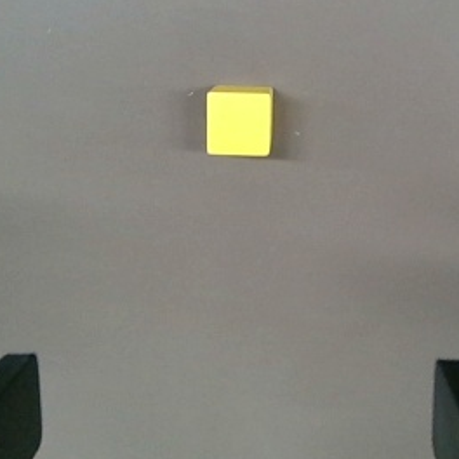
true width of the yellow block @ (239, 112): 50 millimeters
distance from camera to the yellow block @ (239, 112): 524 millimeters
